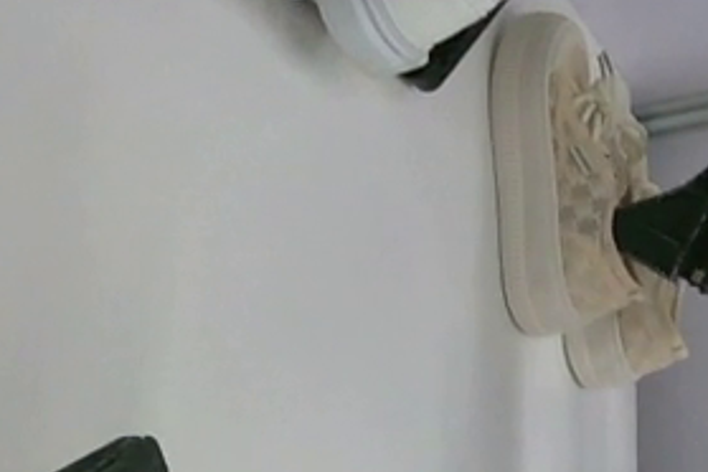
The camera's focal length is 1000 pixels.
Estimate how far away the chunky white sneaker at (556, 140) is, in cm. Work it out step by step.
True size ~ 23.7 cm
Endpoints: (544, 13), (576, 326)
Size in the image = sqrt((576 - 544)**2 + (326 - 13)**2) = 315 px
Distance = focal length * true size / size in the image = 1000 * 23.7 / 315 = 75.2 cm
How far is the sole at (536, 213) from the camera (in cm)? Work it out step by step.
True size ~ 24.1 cm
Endpoints: (535, 333), (538, 13)
Size in the image = sqrt((538 - 535)**2 + (333 - 13)**2) = 320 px
Distance = focal length * true size / size in the image = 1000 * 24.1 / 320 = 75.3 cm
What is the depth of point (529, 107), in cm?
71.6
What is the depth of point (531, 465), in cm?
72.1
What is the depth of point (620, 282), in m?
0.699
